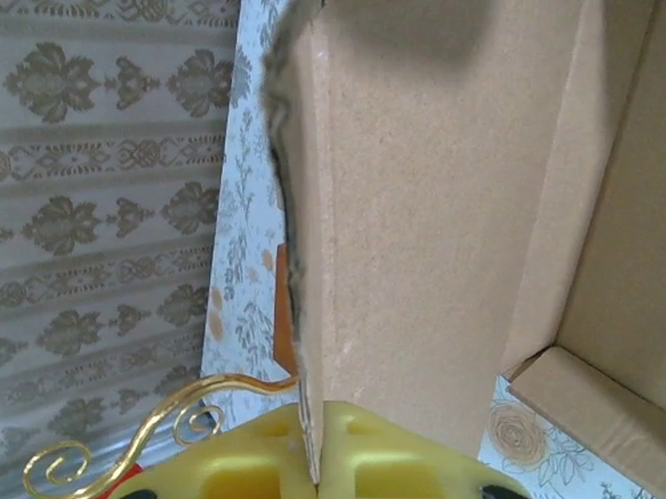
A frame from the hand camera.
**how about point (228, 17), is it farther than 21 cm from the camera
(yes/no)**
Yes.

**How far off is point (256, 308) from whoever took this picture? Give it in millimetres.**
549 mm.

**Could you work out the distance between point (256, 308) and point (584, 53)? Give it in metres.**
0.426 m.

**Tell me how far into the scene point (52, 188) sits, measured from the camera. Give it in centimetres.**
47.1 cm.

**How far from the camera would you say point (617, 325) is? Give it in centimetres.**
24.6 cm.

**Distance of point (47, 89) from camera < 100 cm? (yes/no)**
Yes.

